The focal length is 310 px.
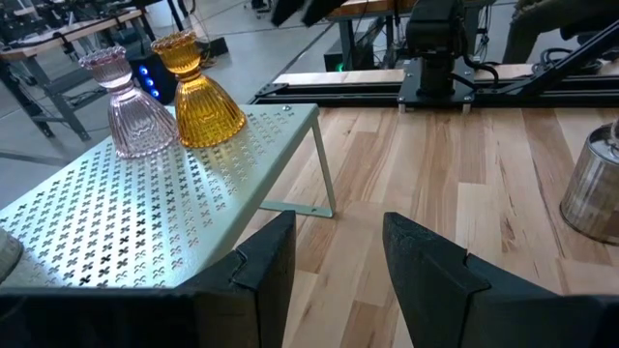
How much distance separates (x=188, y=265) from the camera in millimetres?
181

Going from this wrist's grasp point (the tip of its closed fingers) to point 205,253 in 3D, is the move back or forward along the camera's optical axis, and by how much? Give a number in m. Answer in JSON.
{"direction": "forward", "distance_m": 0.077}

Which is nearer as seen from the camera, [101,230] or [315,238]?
[101,230]

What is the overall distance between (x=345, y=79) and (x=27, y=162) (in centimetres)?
311.5

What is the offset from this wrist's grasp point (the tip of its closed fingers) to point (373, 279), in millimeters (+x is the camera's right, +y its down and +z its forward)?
(54, 87, 214)

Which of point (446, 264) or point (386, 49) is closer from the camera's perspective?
point (446, 264)

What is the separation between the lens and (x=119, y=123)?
11.65 inches

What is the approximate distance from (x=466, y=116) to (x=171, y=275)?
1.712ft

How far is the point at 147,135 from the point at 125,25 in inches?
163.27

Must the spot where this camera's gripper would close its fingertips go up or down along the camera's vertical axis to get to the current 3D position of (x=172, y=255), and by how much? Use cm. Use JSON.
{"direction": "down", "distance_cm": 2.9}

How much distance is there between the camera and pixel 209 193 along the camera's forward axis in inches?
9.15

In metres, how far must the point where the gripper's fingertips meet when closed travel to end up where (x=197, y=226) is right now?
0.13

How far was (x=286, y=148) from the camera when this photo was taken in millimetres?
264

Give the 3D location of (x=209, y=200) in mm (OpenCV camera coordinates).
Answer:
(-74, 17, 226)

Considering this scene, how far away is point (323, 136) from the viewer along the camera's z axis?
0.57 metres

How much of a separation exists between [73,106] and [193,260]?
12.486 feet

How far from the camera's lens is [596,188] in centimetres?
29.0

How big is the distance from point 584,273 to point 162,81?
356.3 cm

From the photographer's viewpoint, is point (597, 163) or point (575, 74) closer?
point (597, 163)

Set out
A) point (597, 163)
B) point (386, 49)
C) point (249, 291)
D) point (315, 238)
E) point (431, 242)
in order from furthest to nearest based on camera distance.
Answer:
1. point (386, 49)
2. point (315, 238)
3. point (597, 163)
4. point (431, 242)
5. point (249, 291)

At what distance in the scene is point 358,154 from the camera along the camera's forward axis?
0.51 metres

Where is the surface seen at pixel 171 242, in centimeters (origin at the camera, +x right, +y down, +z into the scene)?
(-9.0, 4.2, 20.0)

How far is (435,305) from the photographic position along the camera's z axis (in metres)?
0.07

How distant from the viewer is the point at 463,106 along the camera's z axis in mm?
543

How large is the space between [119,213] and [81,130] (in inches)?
126.74

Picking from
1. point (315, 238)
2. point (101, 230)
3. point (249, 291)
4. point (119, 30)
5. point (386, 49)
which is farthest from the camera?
point (119, 30)

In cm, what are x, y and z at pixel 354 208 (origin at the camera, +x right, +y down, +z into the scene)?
(5.6, 4.1, 41.1)
